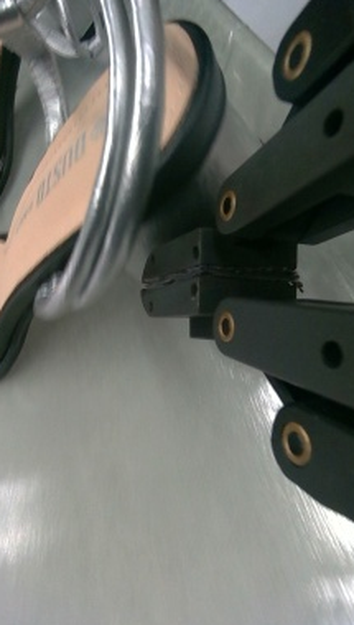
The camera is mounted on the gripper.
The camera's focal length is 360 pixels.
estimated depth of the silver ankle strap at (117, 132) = 9cm.
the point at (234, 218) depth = 7cm.
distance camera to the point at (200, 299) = 8cm.
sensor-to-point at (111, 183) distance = 9cm.
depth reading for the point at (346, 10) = 5cm.
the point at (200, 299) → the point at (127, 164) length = 4cm.
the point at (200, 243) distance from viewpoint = 8cm.
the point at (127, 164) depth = 9cm.
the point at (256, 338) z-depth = 6cm.
